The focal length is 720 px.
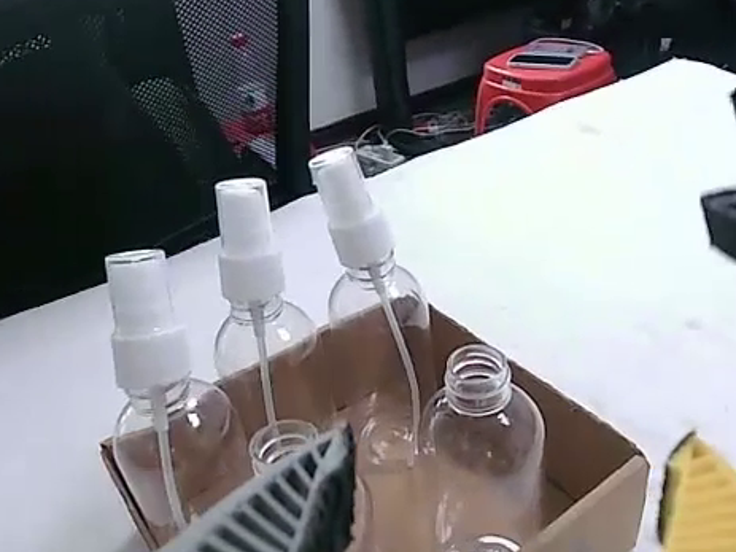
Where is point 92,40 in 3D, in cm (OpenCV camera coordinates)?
(-20.0, -17.1, 54.2)

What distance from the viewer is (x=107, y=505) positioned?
0.338 metres

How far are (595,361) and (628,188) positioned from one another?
205 millimetres

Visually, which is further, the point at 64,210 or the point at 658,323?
the point at 64,210

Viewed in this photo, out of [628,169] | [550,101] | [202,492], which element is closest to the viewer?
[202,492]

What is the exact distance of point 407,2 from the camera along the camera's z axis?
2.475m

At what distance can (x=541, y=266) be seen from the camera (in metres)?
0.459

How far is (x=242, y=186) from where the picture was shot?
0.253m

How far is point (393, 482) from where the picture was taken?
12.59 inches

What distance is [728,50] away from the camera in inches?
72.08

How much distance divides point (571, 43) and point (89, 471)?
2153 millimetres

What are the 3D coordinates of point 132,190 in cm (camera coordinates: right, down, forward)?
(-20.4, -7.4, 64.0)

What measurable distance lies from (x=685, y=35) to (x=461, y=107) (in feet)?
3.293

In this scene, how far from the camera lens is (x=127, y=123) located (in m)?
0.605

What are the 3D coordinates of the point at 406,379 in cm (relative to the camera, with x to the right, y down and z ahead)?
(1.7, 4.5, 31.3)

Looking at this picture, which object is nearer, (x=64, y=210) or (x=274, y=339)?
(x=274, y=339)

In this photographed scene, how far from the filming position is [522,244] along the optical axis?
484 mm

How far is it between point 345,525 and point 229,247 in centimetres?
16.1

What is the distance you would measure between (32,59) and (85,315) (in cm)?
19.4

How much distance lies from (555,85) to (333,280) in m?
1.639

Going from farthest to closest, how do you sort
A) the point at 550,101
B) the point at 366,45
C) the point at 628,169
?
the point at 366,45, the point at 550,101, the point at 628,169

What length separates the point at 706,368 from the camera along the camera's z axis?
1.180ft

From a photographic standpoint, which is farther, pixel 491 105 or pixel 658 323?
pixel 491 105
